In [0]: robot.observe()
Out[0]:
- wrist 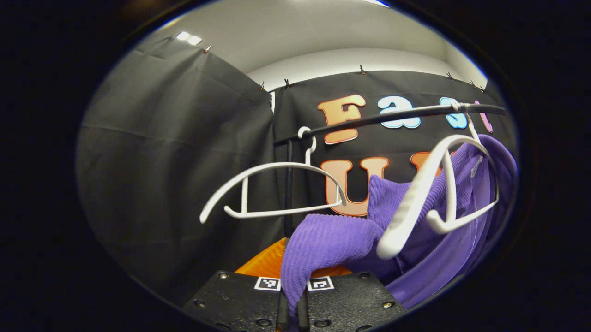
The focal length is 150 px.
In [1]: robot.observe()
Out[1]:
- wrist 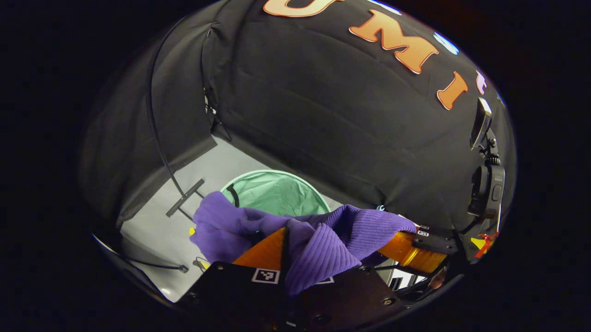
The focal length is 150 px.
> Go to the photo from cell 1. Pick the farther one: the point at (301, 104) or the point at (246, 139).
The point at (246, 139).
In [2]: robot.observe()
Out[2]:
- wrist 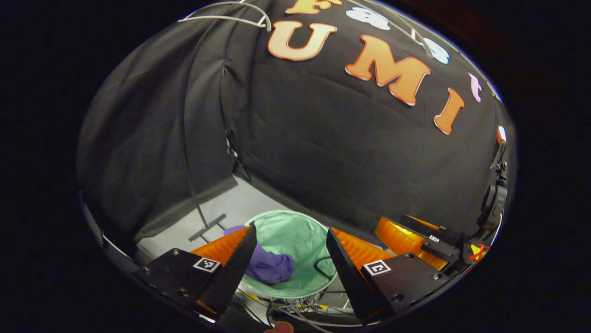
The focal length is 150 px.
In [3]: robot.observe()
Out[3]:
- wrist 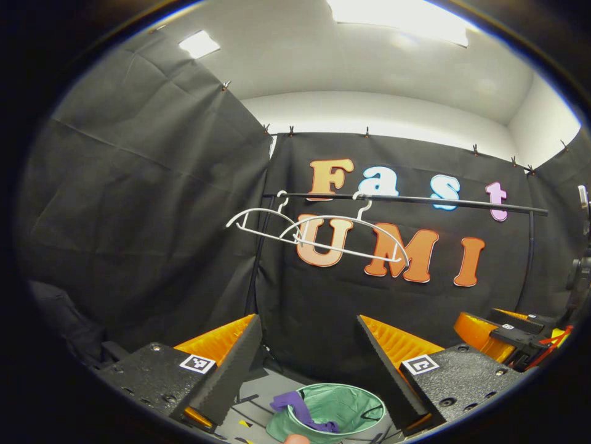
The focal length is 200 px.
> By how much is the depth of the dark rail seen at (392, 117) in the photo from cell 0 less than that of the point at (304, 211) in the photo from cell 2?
77.7 centimetres.
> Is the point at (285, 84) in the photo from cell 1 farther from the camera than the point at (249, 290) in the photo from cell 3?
No.
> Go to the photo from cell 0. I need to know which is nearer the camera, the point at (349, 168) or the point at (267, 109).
The point at (349, 168).
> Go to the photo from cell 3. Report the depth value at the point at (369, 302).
Approx. 84.8 centimetres.
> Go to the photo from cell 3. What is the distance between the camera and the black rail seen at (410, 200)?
Approx. 39.5 centimetres.
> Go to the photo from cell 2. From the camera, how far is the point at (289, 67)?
Approx. 53.3 centimetres.
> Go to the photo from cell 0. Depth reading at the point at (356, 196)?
Approx. 61.3 centimetres.
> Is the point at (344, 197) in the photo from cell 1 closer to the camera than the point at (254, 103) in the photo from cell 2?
No.
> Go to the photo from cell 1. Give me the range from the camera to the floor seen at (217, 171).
Approx. 70.2 centimetres.
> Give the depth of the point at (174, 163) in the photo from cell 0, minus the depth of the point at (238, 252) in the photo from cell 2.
24.9 centimetres.
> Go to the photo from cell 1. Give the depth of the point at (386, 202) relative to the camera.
Approx. 79.3 centimetres.
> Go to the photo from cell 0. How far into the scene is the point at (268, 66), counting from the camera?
Approx. 171.2 centimetres.
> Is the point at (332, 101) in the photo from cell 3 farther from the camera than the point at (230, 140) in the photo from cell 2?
Yes.
